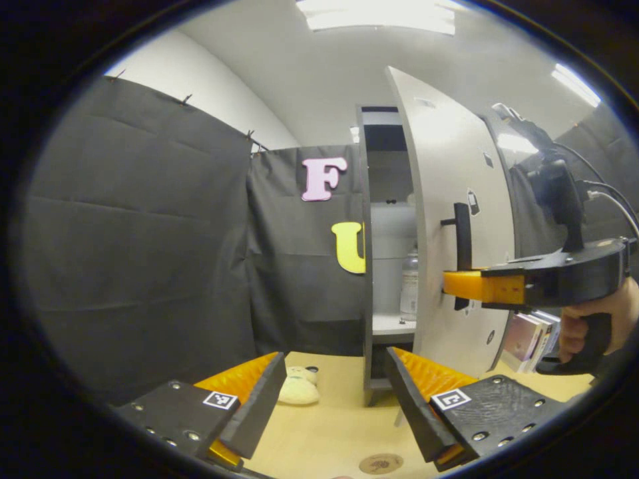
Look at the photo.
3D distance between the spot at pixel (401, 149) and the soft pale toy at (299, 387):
103.7 centimeters
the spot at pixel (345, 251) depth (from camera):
119.1 centimeters
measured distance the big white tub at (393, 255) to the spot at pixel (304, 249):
57.8 centimeters
